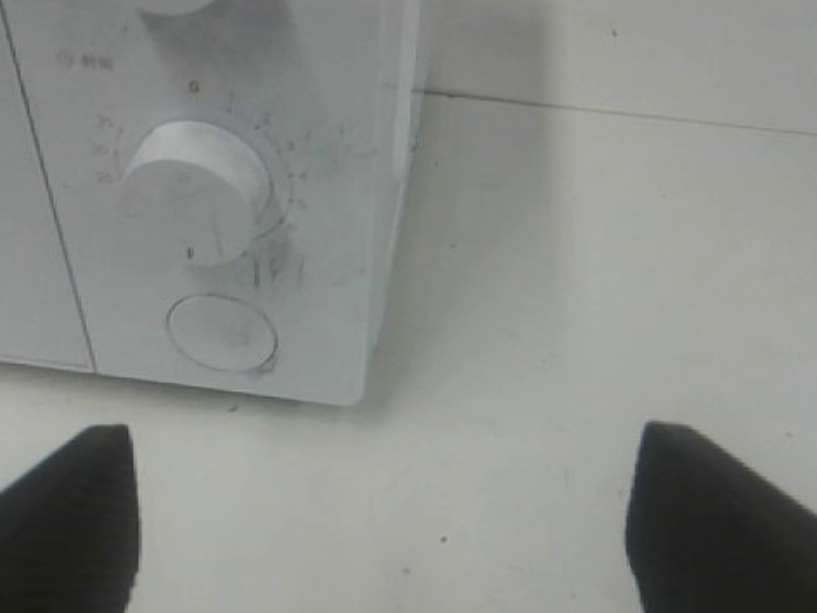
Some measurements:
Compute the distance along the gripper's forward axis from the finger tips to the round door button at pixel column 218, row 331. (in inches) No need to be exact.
6
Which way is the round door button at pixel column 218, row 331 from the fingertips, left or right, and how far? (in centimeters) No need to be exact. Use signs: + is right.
-5
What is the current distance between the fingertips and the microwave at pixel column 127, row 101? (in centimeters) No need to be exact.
14
